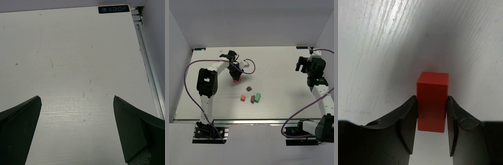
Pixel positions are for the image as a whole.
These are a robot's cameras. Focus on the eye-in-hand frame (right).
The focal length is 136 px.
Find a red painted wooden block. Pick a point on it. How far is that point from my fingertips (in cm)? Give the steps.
Where the fingertips would meet: pixel (432, 99), depth ≈ 14.9 cm
Red painted wooden block: pixel (433, 86), depth ≈ 12.2 cm
Ahead = object depth - fingertip depth = 12.2 - 14.9 = -2.7 cm
Right of the fingertips ≈ 0.2 cm
Down from the fingertips ≈ -1.4 cm
Straight-line distance = √(ahead² + right² + down²) = √((-2.7)² + 0.2² + (-1.4)²) = 3.0 cm
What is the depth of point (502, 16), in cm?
13.6
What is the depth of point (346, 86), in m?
0.149
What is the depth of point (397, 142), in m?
0.073
